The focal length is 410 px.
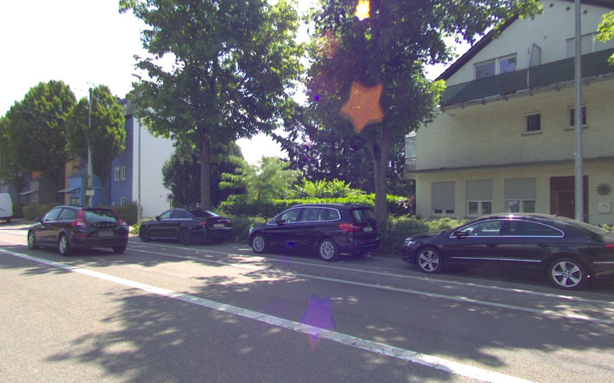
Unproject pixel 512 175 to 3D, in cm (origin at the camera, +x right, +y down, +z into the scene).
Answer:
(897, -70, 1806)

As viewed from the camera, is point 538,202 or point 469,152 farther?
point 469,152

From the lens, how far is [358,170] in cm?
3543

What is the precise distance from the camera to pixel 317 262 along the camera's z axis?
444 inches

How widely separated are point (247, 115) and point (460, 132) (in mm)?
10423

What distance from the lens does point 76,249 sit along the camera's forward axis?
10.4 meters

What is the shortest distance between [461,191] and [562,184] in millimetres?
4224

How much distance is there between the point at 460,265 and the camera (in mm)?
9138

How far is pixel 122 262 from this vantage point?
397 inches

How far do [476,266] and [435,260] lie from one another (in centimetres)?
95

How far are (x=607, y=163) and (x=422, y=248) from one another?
10504mm

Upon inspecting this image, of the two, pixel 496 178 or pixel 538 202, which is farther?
pixel 496 178

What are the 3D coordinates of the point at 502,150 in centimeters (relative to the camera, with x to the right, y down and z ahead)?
(870, -175, 1839)

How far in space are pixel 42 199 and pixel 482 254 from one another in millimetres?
46804

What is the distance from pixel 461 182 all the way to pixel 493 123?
2.95m

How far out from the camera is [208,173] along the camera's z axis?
20.4 meters

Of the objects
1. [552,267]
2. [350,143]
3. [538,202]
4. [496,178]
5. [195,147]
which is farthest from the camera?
[350,143]

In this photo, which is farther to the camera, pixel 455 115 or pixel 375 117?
pixel 455 115

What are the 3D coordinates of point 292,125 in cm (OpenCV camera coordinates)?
(-141, -597, 3792)

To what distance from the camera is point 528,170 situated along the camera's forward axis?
57.7 feet

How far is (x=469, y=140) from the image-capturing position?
19.5 metres

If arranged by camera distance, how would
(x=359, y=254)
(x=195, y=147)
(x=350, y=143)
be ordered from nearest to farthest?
(x=359, y=254) → (x=195, y=147) → (x=350, y=143)

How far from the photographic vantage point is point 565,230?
26.3 ft
